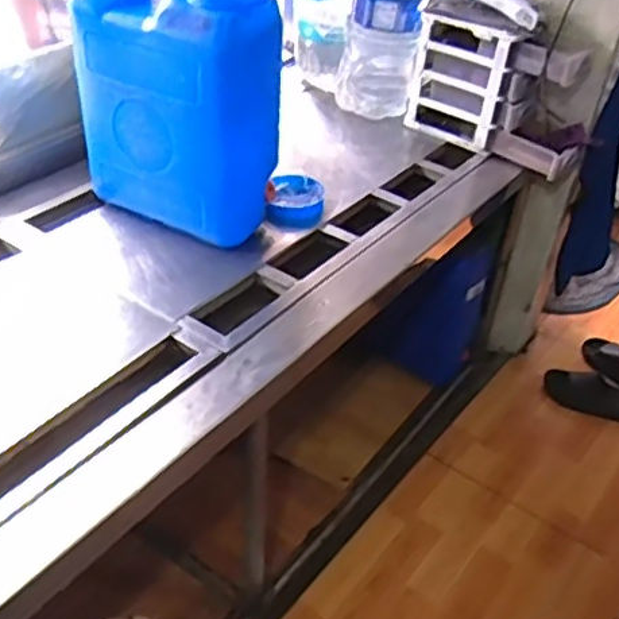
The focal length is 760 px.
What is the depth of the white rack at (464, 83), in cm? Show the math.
Opposite edges: (470, 3), (437, 139)
Real span: about 29.3 cm
Apparent span = sqrt((470 - 437)^2 + (139 - 3)^2) = 140 px
Depth = focal length * real span / apparent span = 760 * 29.3 / 140 = 159.1 cm
